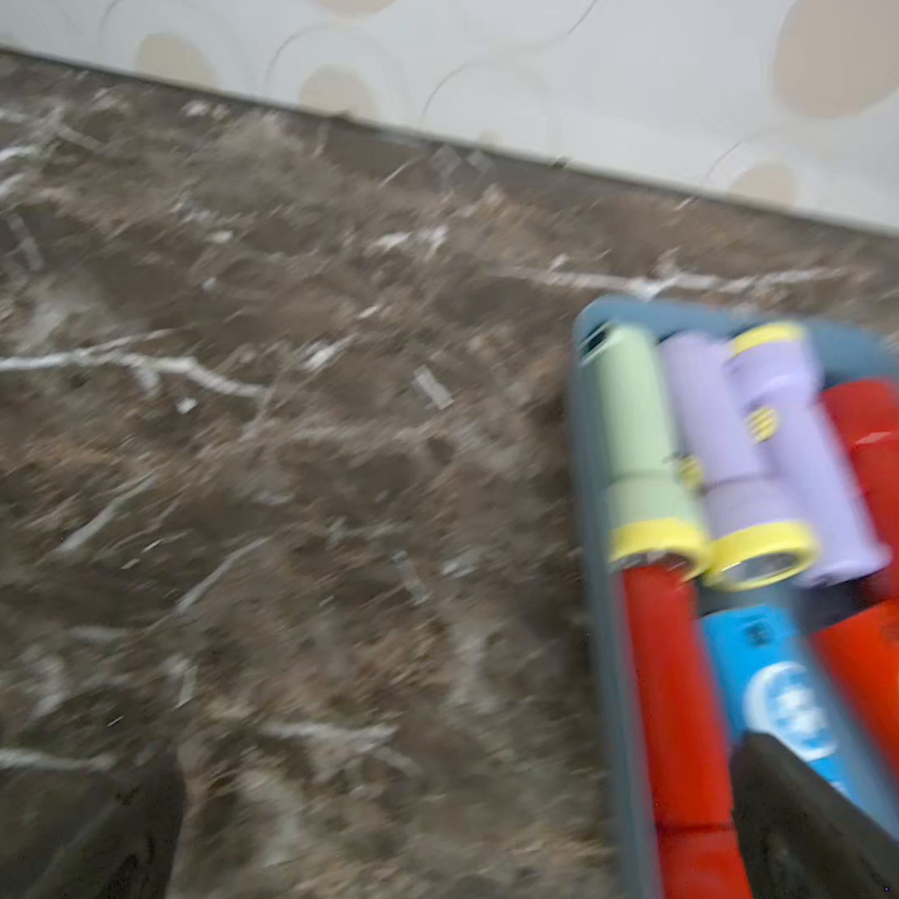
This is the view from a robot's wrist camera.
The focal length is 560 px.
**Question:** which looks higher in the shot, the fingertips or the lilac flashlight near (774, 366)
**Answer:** The lilac flashlight near (774, 366).

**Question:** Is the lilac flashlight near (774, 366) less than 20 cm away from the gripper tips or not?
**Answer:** No.

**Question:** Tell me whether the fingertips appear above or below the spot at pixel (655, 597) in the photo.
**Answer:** Below.

